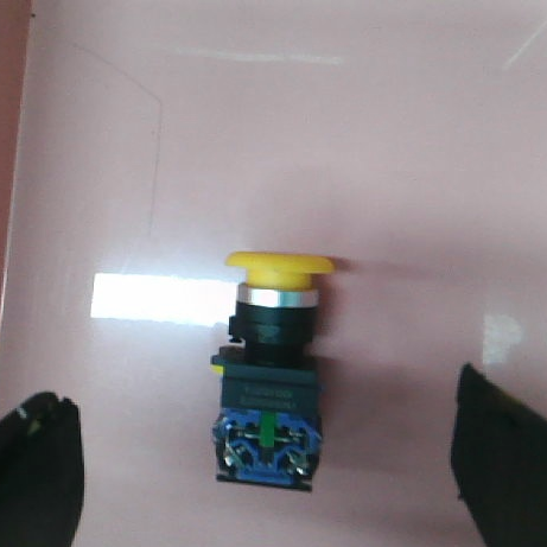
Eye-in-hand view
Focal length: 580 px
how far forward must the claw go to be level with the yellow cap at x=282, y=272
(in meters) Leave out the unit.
0.084
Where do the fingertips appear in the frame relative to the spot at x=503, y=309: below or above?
below
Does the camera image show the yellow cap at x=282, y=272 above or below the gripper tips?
above
